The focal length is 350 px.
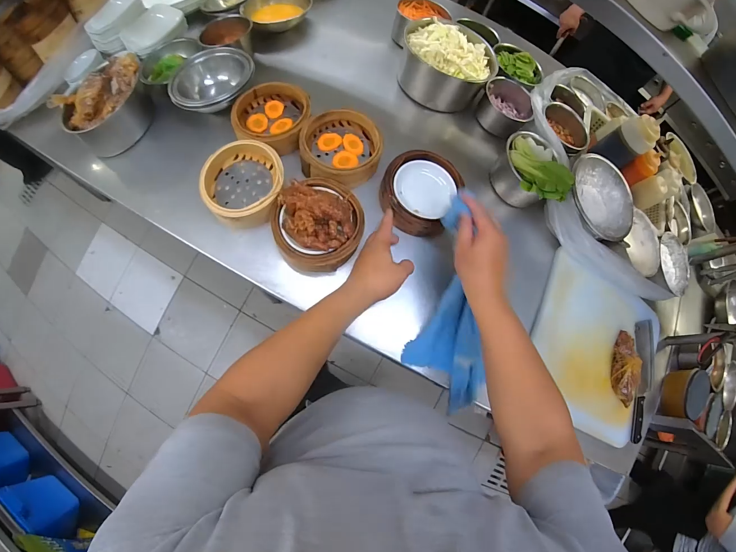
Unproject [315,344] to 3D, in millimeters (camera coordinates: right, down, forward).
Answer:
(-66, 86, 426)

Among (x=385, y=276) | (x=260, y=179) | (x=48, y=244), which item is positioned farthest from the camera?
(x=48, y=244)

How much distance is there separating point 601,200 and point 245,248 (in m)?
0.729

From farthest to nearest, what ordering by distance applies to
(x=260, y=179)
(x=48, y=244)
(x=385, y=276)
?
1. (x=48, y=244)
2. (x=260, y=179)
3. (x=385, y=276)

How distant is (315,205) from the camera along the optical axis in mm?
506

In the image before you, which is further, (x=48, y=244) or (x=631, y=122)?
(x=48, y=244)

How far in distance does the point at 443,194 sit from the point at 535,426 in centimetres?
39.8

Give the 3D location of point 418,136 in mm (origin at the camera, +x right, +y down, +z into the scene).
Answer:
(126, -343, 797)

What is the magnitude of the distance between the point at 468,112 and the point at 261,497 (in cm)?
80.5

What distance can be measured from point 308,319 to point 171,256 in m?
1.280

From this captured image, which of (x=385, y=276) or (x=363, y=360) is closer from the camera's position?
(x=385, y=276)

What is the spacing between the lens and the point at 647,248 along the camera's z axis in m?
0.618

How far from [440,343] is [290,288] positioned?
0.887ft

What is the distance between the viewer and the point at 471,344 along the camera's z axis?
0.557 m

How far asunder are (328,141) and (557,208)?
45.6 centimetres

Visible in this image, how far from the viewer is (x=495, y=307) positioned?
1.455ft

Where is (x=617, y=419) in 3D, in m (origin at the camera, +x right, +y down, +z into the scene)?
(0.564, 0.306, 0.574)

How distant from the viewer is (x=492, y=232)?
17.85 inches

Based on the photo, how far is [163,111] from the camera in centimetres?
61.0

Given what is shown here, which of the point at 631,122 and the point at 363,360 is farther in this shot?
the point at 363,360

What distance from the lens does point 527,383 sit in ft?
1.208

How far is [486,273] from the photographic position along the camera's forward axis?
0.453 metres

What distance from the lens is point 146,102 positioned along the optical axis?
0.587 m
